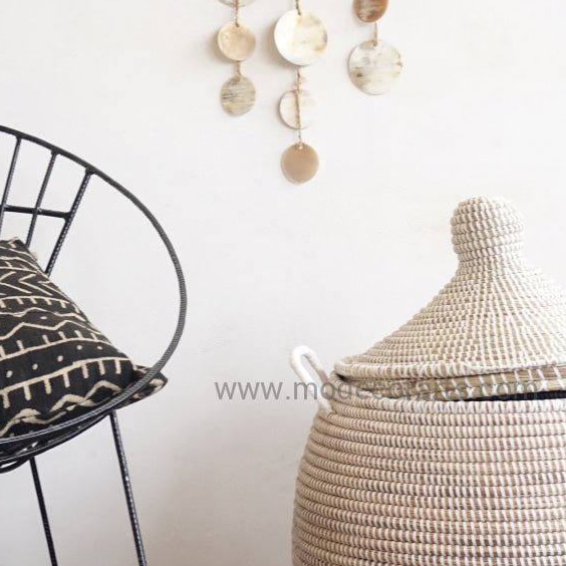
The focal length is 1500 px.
So how far away from us is the basket lid at (502,327) in this picture? Round it. Say it as you would aloud. one hundred fifty-eight centimetres
The lid finial knob at (487,231) is how far from the woven seagrass basket at (495,528)? Round it. Say it as you would aloud. thirty-four centimetres
Next: the spot at (419,104) or the lid finial knob at (487,231), which is closer to the camera? the lid finial knob at (487,231)
depth from camera for the woven rope handle at (305,376)
Round it. Say it as you would aloud. one hundred sixty-five centimetres
Is the spot at (441,358) more distant from the camera than 320 centimetres? nope
From the camera, how far is the spot at (478,374)? Round it. Say it as you would aloud. one hundred fifty-five centimetres
How far is the woven seagrass basket at (495,528) from where the picture was taken? Round it. Say it as you would aloud. one hundred fifty centimetres
distance camera the spot at (536,359)
Round it. Say it as you would aloud. one hundred fifty-four centimetres
